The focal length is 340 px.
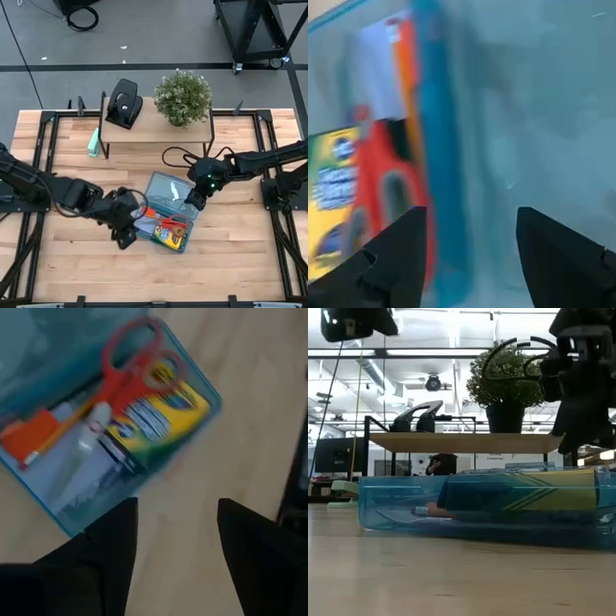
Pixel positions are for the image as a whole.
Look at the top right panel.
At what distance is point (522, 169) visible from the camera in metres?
0.202

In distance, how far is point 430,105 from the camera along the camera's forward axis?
0.210 m

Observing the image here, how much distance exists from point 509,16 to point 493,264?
15.2 centimetres

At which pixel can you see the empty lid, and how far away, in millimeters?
(584, 128), 187 millimeters

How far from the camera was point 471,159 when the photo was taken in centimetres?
21.8

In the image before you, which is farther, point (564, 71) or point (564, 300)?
point (564, 71)

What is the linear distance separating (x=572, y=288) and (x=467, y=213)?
0.143m

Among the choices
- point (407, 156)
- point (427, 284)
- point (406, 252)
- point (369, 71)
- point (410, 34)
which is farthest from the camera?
point (369, 71)

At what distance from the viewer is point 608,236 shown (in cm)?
17.7

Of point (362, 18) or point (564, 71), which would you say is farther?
point (362, 18)

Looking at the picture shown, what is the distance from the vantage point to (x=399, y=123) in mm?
216

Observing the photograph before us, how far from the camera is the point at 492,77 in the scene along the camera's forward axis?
0.216 m

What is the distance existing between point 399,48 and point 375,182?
0.315ft

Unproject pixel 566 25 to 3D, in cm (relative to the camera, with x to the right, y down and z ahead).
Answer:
(5.8, -7.2, 19.7)

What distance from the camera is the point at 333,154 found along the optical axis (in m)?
0.226

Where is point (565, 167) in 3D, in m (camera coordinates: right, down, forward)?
(0.056, 0.008, 0.190)

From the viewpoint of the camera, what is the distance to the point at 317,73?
11.96 inches

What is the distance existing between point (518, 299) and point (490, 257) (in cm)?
2.8
